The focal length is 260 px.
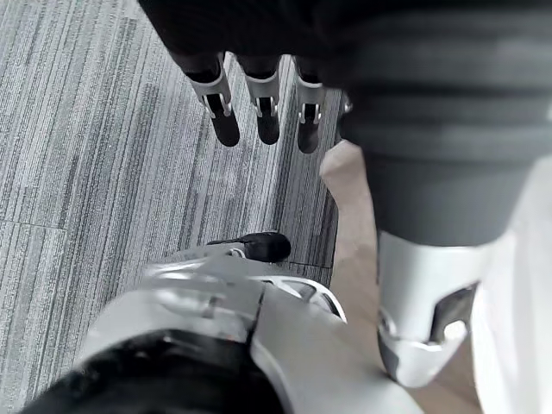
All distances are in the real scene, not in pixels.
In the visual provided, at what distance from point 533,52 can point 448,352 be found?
7.5cm

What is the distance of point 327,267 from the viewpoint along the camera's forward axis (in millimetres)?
636

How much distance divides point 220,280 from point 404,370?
8.2cm

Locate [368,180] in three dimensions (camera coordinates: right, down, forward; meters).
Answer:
(0.021, -0.008, 0.063)

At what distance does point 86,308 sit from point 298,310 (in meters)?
0.635

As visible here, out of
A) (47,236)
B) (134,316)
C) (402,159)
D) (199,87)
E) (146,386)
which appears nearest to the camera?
(402,159)

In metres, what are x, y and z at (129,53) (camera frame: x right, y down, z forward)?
(-0.339, -0.358, 0.578)

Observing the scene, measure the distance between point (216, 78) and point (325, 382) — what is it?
0.143 meters

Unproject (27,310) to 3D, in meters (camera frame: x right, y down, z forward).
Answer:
(-0.533, 0.199, 0.540)

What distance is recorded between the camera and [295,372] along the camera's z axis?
0.087 m

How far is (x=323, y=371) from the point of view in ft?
0.296

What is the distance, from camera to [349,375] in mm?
91

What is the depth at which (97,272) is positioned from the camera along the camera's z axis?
561mm

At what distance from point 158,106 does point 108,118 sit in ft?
0.350

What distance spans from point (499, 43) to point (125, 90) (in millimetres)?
698

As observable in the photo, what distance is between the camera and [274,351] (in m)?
0.092

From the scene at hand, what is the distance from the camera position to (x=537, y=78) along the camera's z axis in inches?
1.69

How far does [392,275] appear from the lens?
69 mm

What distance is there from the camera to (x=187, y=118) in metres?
0.591

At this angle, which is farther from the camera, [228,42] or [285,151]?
[285,151]

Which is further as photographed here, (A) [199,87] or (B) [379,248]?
(A) [199,87]

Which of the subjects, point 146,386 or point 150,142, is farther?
point 150,142

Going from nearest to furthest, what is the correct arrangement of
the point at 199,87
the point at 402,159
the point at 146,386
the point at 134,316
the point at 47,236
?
the point at 402,159
the point at 146,386
the point at 134,316
the point at 199,87
the point at 47,236
